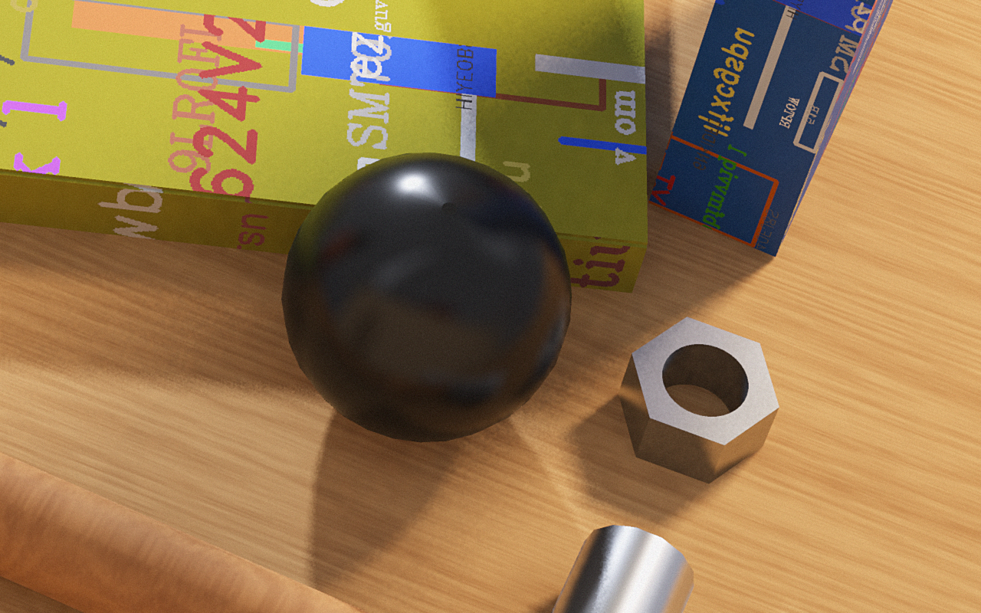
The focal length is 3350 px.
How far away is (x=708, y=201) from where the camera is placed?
0.831 m

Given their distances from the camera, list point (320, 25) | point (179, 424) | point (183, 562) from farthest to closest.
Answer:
point (320, 25), point (179, 424), point (183, 562)

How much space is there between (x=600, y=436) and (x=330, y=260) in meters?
0.090

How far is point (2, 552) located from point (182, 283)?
0.099 metres

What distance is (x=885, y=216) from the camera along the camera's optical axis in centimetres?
85.2

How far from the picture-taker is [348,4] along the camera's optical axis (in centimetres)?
83.8

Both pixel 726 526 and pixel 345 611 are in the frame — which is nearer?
pixel 345 611

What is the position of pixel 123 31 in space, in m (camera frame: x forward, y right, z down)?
(0.821, -0.090, -0.067)

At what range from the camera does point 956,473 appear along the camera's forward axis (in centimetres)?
80.8

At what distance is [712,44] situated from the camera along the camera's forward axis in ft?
2.592

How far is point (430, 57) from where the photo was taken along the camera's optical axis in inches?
32.77

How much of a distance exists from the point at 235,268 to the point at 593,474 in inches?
3.96

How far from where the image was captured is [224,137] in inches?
31.75

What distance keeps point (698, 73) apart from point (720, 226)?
0.171 ft

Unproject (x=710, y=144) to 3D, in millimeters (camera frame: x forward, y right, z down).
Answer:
(816, 54, -40)

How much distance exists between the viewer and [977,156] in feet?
2.851

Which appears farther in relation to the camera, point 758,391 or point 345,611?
point 758,391

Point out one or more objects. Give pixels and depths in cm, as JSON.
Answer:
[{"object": "ball", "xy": [426, 296], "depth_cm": 73.7}]
